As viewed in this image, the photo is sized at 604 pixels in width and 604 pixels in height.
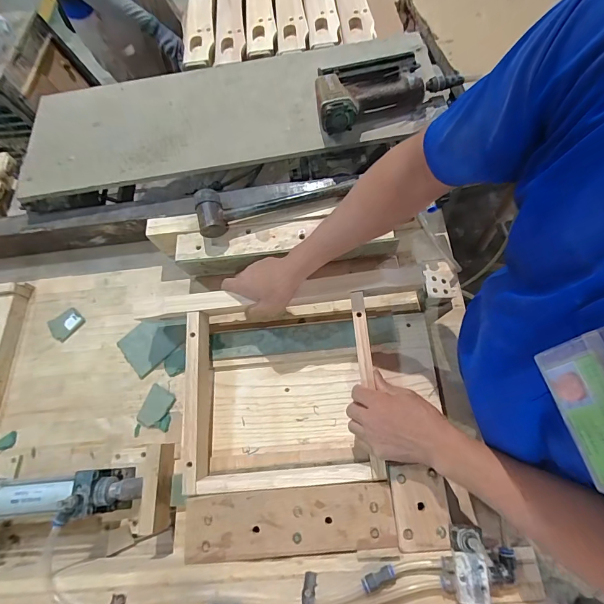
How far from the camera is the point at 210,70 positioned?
75.7cm

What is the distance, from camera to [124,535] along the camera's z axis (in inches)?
22.67

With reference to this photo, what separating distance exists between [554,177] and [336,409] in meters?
0.451

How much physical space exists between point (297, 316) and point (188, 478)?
31.0 cm

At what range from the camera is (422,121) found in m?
0.638

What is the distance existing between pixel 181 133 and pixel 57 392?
1.752ft

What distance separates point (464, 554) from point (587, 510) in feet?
0.507

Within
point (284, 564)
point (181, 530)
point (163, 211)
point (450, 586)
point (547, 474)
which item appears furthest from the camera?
point (163, 211)

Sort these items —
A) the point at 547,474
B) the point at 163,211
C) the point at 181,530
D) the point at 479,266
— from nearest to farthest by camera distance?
1. the point at 547,474
2. the point at 181,530
3. the point at 163,211
4. the point at 479,266

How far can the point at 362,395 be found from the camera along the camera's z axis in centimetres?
49.5

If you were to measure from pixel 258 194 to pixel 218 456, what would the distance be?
468mm

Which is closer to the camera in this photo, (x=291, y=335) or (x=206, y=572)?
(x=206, y=572)

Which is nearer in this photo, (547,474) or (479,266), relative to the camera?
(547,474)

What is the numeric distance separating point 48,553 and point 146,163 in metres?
0.663

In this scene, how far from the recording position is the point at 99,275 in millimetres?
764

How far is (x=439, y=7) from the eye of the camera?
93.0 cm

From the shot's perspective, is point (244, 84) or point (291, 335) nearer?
point (291, 335)

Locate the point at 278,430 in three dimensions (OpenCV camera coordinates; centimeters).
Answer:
(-3.6, 20.9, 59.0)

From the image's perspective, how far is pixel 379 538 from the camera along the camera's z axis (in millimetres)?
468

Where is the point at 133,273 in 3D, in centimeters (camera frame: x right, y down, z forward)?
(-34.2, -5.9, 75.2)

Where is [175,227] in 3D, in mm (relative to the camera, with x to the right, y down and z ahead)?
(-236, -141, 683)

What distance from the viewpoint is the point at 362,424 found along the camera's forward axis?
0.481m

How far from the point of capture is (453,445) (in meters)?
0.424
